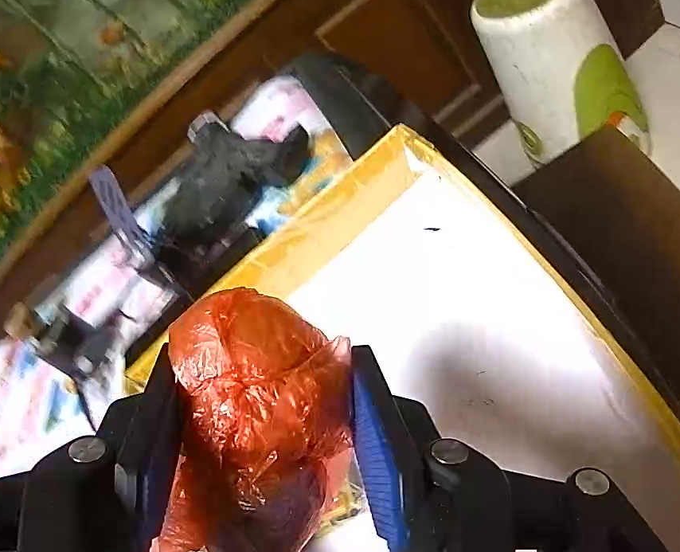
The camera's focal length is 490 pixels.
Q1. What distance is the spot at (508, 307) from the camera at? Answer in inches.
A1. Somewhere near 7.9 in.

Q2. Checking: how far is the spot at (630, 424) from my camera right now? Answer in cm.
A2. The depth is 14.0 cm.

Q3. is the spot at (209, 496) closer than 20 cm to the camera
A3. yes

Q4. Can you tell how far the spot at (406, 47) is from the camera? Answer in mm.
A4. The depth is 1209 mm.

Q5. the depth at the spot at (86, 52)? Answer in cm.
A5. The camera is 108.4 cm from the spot at (86, 52).

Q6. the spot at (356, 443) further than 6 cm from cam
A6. yes

